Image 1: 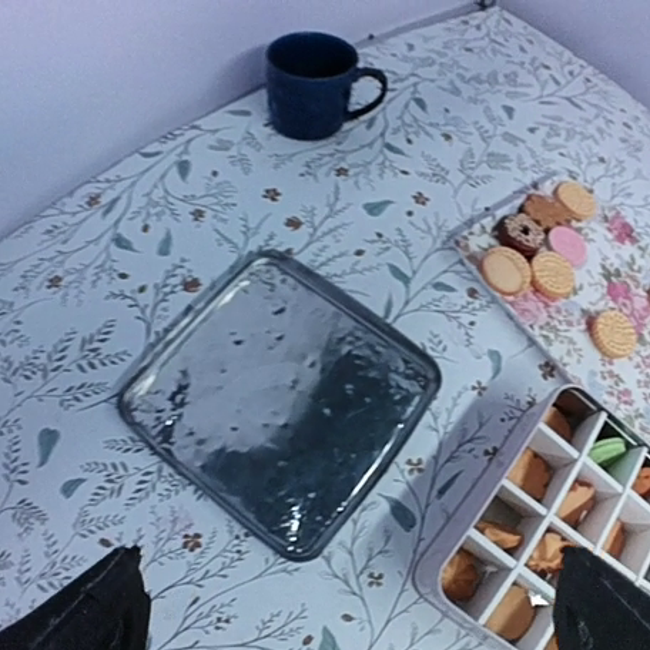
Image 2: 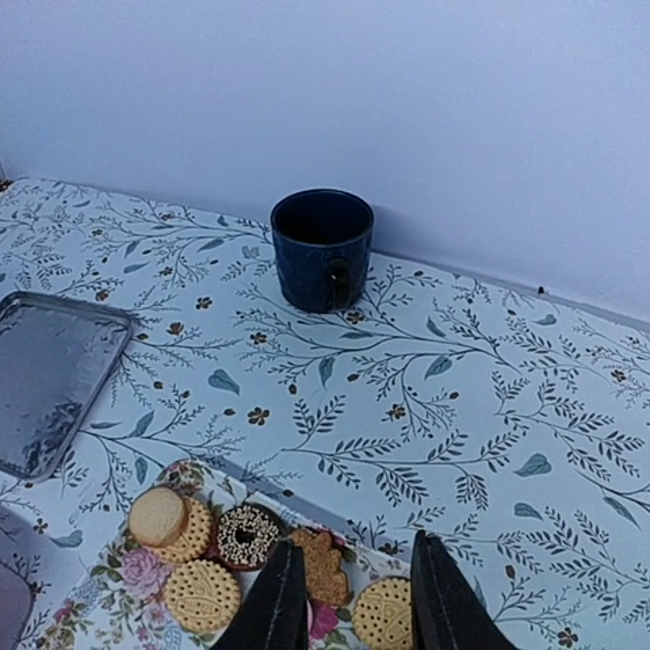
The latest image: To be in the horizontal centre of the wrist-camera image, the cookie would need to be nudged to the right.
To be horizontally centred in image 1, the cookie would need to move left.
